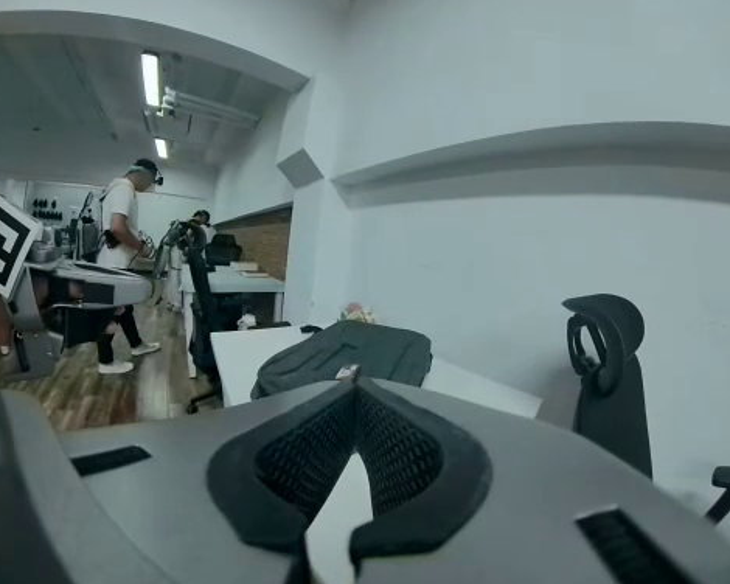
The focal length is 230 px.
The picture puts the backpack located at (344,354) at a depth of 62.0 centimeters.
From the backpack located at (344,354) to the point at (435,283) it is 52.3 centimeters.
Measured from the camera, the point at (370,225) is 122.0 centimeters away.
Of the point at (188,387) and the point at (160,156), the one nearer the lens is the point at (188,387).
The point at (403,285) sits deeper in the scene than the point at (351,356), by 46.5 centimeters.
